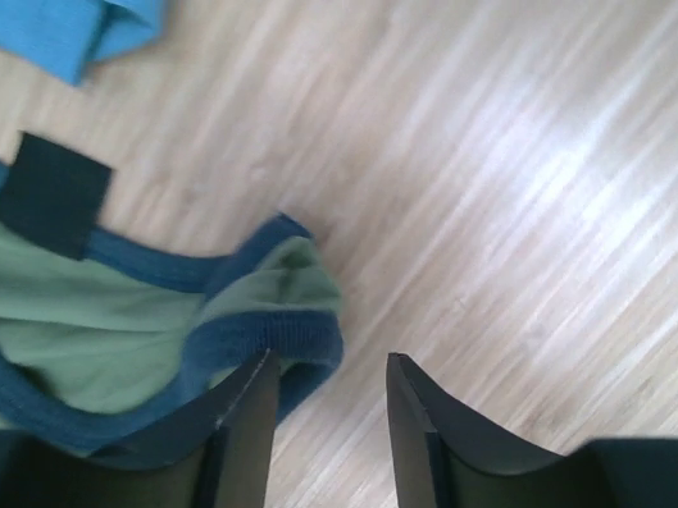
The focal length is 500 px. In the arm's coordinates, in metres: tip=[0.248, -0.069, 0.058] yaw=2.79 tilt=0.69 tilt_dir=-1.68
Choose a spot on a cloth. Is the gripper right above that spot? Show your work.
Cloth: at (62, 35)
Spot straight below the gripper: (339, 352)
Gap right in the image: about -0.098 m
Gap up in the image: about 0.102 m
Image right, in the arm's axes = (cos(yaw), sin(yaw)) = (cos(2.79), sin(2.79)) = (-0.939, 0.344)
Image up, in the arm's axes = (-sin(yaw), cos(yaw)) = (-0.344, -0.939)
Move = gap right * image right + gap up * image up = -0.098 * (-0.939, 0.344) + 0.102 * (-0.344, -0.939) = (0.057, -0.129) m
Target = tip + move = (0.248, -0.069) + (0.057, -0.129) = (0.305, -0.198) m
Length of the move = sqrt(0.057^2 + (-0.129)^2) = 0.141 m
Lined up (within 0.02 m)? 0.141 >= 0.02, so no
